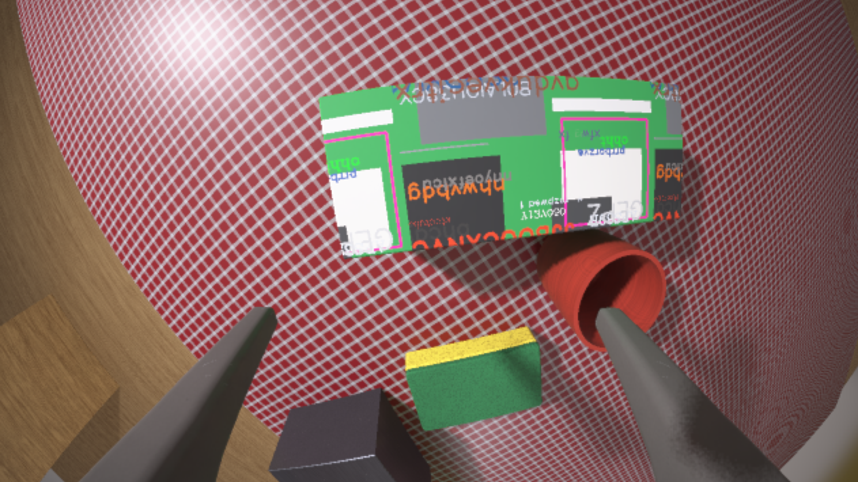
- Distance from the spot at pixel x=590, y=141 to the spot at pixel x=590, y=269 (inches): 2.6
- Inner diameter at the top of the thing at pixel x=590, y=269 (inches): 2.3
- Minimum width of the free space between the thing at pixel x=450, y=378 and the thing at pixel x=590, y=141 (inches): 3.8
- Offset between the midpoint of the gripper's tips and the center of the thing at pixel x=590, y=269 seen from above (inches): 4.5
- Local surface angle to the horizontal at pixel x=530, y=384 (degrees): 0
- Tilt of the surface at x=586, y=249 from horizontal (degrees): 88
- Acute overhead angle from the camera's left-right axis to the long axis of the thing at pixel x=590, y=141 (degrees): 6
